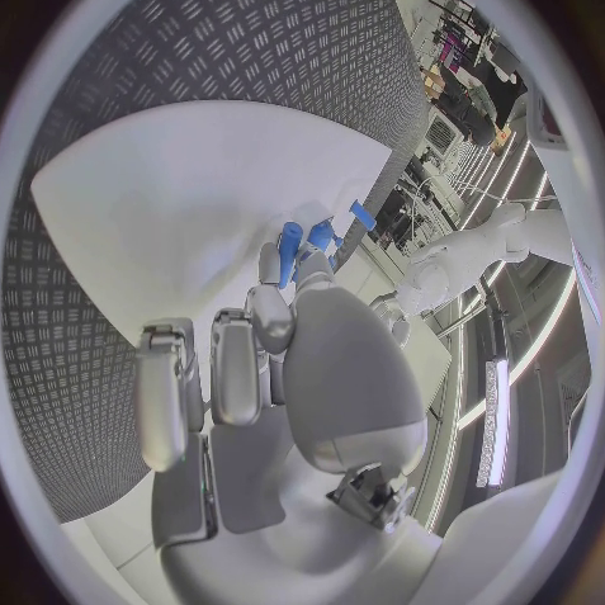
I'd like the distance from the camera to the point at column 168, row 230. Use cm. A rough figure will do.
About 6 cm.
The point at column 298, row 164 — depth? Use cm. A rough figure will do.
About 10 cm.
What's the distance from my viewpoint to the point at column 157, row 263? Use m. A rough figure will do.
About 0.07 m.
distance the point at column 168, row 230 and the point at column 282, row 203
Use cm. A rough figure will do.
About 8 cm.
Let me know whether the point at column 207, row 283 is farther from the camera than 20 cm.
No.
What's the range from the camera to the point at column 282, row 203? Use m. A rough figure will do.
About 0.12 m.
